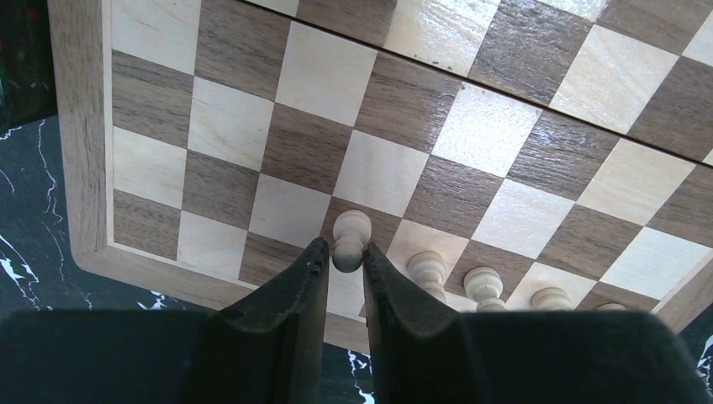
Prompt: Camera distance of the board near (252, 126)?
A. 14 centimetres B. 8 centimetres C. 23 centimetres
Response: A

Prompt: need to line the fingers up with the board near (252, 126), which way, left or right?
A. left B. right
Response: A

